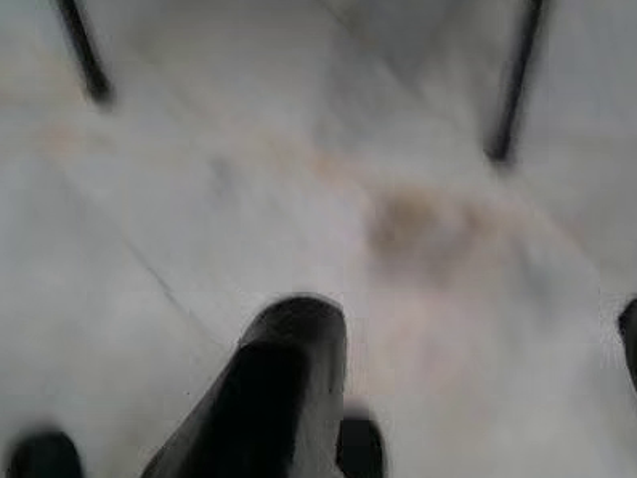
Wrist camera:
distance camera the spot at pixel column 514, row 92
58.6 cm.
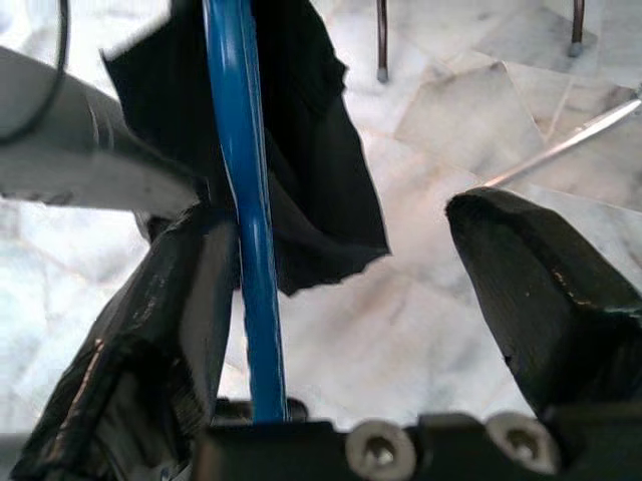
distance camera the spot at pixel column 388, row 34
102.4 cm.
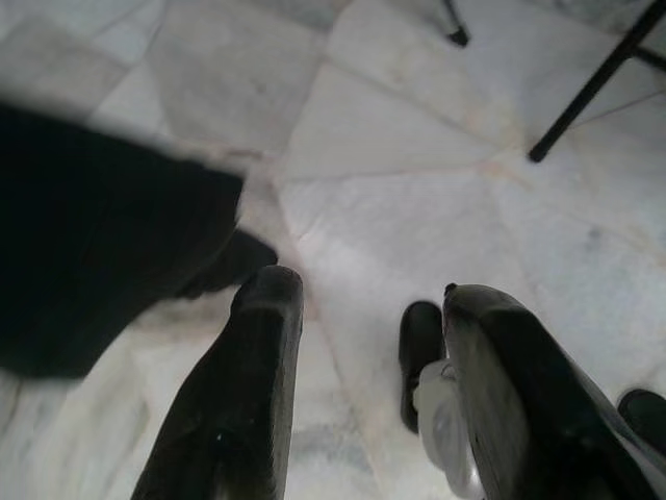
distance camera the spot at pixel column 637, row 292
63.8 cm.
